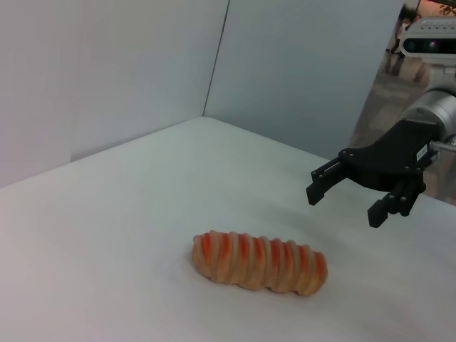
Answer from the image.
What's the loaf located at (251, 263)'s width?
About 5.3 centimeters.

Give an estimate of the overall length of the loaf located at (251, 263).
About 13.3 centimeters.

